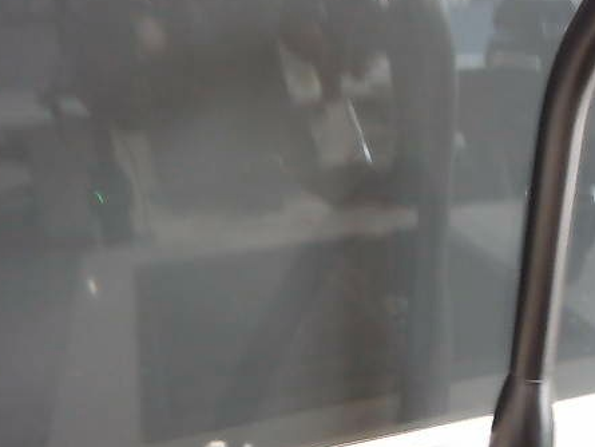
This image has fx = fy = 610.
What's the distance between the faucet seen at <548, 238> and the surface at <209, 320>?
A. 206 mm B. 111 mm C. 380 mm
A. 206 mm
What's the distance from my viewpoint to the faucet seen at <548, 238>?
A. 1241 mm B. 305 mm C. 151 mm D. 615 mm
B. 305 mm
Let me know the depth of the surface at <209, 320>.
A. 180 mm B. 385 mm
B. 385 mm
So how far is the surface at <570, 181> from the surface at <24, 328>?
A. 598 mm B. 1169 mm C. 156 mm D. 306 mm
D. 306 mm
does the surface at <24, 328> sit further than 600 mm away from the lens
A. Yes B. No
B. No
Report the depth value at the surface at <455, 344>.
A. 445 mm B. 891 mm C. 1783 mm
A. 445 mm
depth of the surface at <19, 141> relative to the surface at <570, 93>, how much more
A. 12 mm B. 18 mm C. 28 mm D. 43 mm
D. 43 mm
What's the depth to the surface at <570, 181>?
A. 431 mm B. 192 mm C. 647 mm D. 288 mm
D. 288 mm
